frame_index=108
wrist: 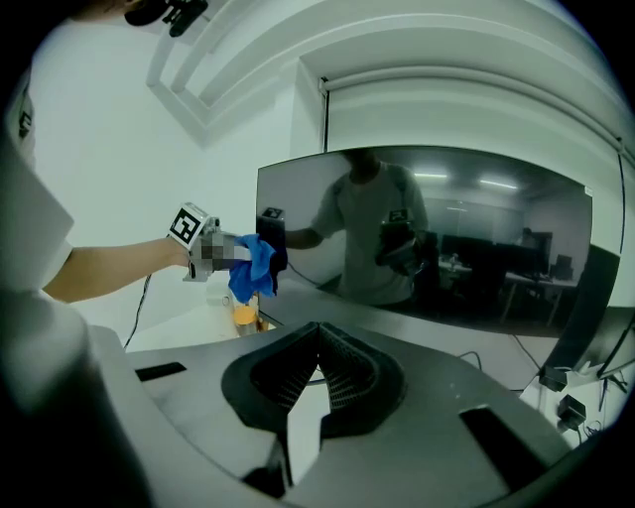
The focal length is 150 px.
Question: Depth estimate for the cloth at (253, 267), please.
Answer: about 28.6 cm

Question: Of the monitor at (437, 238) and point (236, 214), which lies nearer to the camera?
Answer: the monitor at (437, 238)

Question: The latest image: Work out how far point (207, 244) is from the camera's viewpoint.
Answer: about 24.9 cm

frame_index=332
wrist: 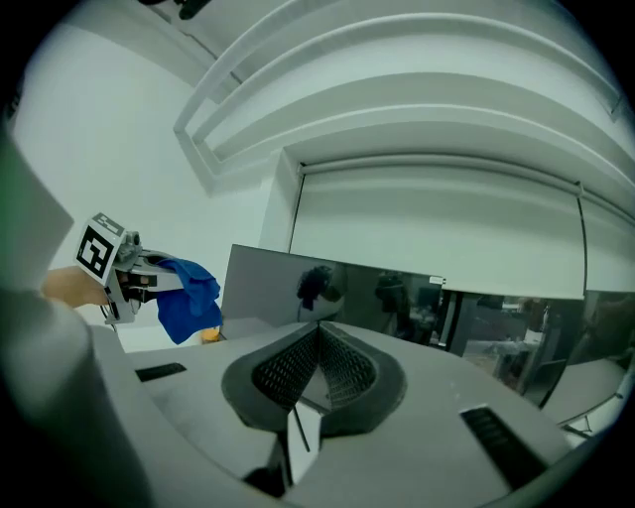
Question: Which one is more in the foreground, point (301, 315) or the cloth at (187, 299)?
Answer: the cloth at (187, 299)

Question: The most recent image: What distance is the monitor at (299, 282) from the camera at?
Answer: about 35.2 cm

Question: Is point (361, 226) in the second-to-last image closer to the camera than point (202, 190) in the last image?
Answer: yes

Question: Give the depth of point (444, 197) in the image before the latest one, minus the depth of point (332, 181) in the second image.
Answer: -67.2 cm

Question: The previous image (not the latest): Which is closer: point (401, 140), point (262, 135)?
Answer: point (401, 140)

